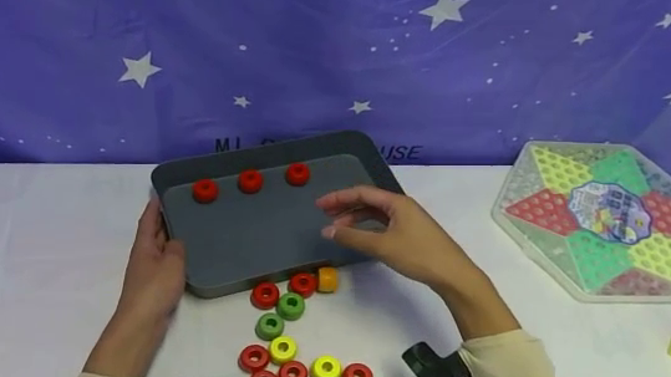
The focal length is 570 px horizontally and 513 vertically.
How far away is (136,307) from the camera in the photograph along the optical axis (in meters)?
0.463

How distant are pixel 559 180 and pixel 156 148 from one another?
20.10 inches

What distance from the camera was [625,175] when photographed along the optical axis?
0.770 meters

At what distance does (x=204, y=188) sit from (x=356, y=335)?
0.250 meters

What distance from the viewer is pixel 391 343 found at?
56.5 centimetres

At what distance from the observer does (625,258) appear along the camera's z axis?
0.676 m

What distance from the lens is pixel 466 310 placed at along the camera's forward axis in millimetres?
457

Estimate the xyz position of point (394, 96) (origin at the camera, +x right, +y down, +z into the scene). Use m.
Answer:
(0.066, -0.113, 0.658)

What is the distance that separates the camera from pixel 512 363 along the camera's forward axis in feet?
1.444

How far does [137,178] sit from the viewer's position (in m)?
0.676

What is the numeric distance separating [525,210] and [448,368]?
0.303m

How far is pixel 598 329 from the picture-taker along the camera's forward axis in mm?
623

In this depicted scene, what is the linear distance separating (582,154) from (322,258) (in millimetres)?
411

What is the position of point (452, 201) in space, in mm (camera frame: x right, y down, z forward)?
(145, 19, 715)

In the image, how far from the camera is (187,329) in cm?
54.0

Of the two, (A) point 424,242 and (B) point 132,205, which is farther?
(B) point 132,205

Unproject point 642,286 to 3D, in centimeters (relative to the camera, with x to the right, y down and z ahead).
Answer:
(34.7, 12.4, 65.1)

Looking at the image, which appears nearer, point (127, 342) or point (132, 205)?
point (127, 342)

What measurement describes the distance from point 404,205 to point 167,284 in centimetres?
22.1

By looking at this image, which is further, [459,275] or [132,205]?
[132,205]

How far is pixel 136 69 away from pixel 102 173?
161 millimetres
